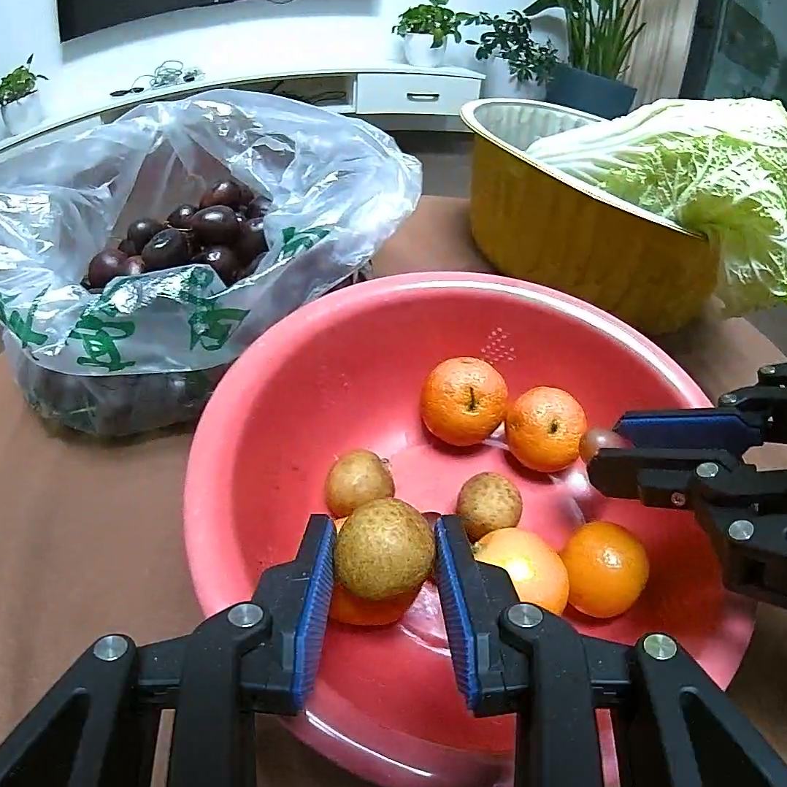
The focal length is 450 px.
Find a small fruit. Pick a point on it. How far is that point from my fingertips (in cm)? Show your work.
Where the fingertips would meet: pixel (383, 534), depth ≈ 13.1 cm
Small fruit: pixel (544, 420), depth ≈ 17.9 cm
Ahead = object depth - fingertip depth = 17.9 - 13.1 = 4.8 cm
Right of the fingertips ≈ 6.7 cm
Down from the fingertips ≈ -3.3 cm
Distance = sqrt(ahead^2 + right^2 + down^2) = sqrt(4.8^2 + 6.7^2 + (-3.3)^2) = 8.9 cm
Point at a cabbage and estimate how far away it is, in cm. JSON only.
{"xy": [727, 169], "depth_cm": 14.8}
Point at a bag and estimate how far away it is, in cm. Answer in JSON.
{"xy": [338, 182], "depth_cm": 18.5}
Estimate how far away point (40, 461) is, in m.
0.181
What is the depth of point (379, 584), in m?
0.105
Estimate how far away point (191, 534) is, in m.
0.109
